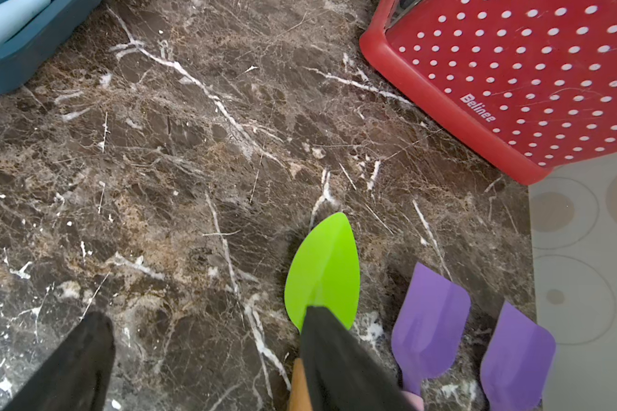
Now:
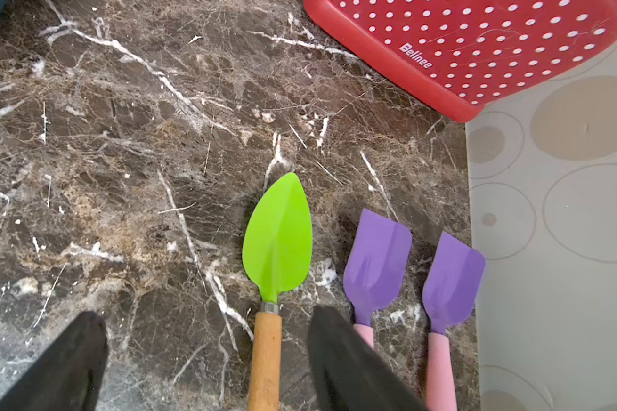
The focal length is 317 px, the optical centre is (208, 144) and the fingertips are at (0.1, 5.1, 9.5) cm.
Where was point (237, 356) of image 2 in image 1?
[272, 405]
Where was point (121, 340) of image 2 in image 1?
[153, 363]
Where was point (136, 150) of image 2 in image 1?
[187, 169]
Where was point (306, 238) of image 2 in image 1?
[352, 285]
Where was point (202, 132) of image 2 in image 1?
[252, 159]
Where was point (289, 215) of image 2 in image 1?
[336, 258]
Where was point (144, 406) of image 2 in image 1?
out of view
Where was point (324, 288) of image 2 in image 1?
[369, 344]
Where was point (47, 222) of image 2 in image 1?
[96, 228]
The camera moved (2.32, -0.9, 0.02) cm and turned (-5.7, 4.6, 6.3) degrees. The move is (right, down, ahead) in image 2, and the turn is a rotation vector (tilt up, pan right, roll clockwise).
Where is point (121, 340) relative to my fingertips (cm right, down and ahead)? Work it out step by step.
Same point in image 1: (153, 363)
Lens distortion: small
Corrected for the turn = (153, 363) rotated by (5.7, -4.6, -6.3) degrees = (152, 328)
Parallax in x = 152 - 121 = 31 px
Pixels from centre = 152 - 208 = -56 px
Depth = (focal length * move right - pixels from centre * move ahead) / parallax = (317 * 2.32 - (-56) * 0.02) / 31 = (735.44 - (-1.12)) / 31 = 736.56 / 31 = 23.8 cm
Right of the camera: about -6.5 cm
Down from the camera: about 13.8 cm
From the fingertips = (right, down, depth) - fingertips = (-6.5, 13.8, 23.8) - (0.1, 5.1, 9.5) = (-6.6, 8.7, 14.3) cm
Between the fingers? no
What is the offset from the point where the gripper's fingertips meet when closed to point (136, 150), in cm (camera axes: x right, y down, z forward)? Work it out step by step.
Same point in image 1: (187, 169)
Lens distortion: small
Corrected for the turn = (187, 169) rotated by (5.7, -4.6, -6.3) degrees = (163, 141)
Parallax in x = 163 - 136 = 27 px
Pixels from centre = 163 - 208 = -45 px
Depth = (focal length * move right - pixels from centre * move ahead) / parallax = (317 * 2.32 - (-45) * 0.02) / 27 = (735.44 - (-0.9)) / 27 = 736.34 / 27 = 27.3 cm
Right of the camera = (x - centre x) * depth / focal length = (136 - 208) * 27.3 / 317 = -6.2 cm
Down from the camera = (y - centre y) * depth / focal length = (150 - 144) * 27.3 / 317 = 0.5 cm
From the fingertips = (right, down, depth) - fingertips = (-6.2, 0.5, 27.3) - (0.1, 5.1, 9.5) = (-6.3, -4.6, 17.8) cm
Between the fingers? no
